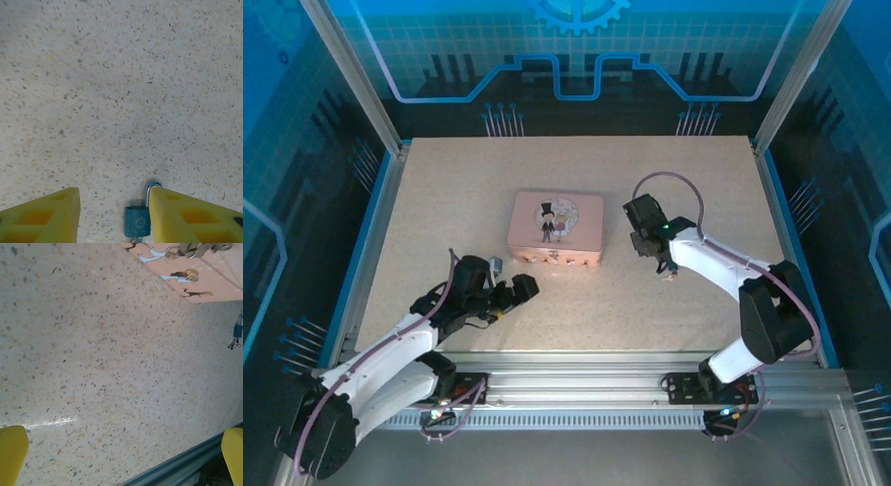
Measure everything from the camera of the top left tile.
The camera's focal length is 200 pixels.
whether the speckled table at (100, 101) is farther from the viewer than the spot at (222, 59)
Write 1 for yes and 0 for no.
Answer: 0
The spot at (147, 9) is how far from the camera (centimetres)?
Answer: 21.4
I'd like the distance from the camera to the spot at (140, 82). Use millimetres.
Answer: 202
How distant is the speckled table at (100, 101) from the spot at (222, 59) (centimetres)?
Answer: 16.4
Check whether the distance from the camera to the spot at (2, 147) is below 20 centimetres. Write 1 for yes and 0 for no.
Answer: 1
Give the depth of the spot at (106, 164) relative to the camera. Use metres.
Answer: 0.181
